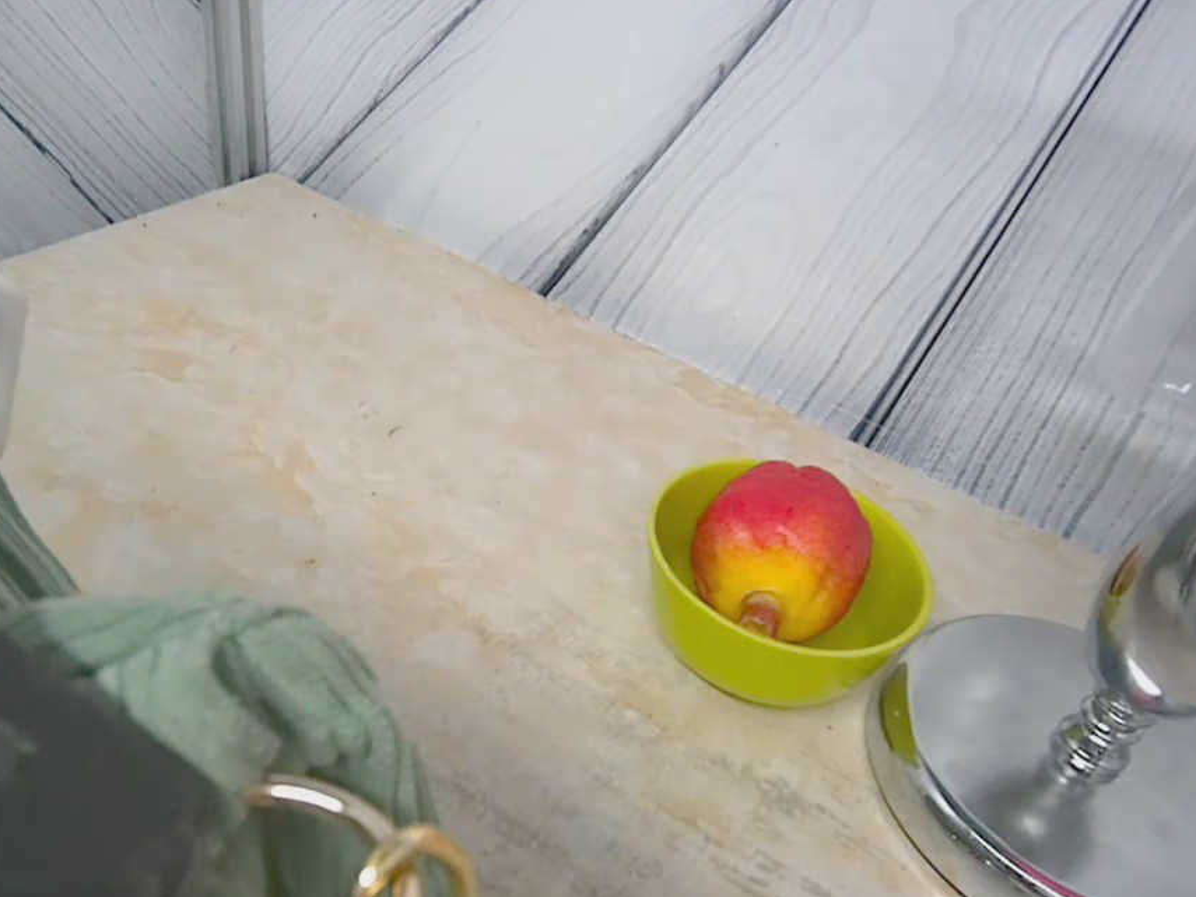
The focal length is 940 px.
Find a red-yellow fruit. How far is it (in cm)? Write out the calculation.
Position in the image: (779, 543)
Edges: (744, 625), (822, 469)
Size in the image = √((822 - 744)² + (625 - 469)²) = 174 px
Actual size ≈ 6.3 cm
Depth = focal length × actual size / size in the image = 940 × 6.3 / 174 = 34.0 cm
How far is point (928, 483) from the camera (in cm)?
48.6
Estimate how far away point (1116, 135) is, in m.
0.412
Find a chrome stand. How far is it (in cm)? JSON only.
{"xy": [1115, 841], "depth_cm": 31.7}
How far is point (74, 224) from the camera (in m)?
0.611
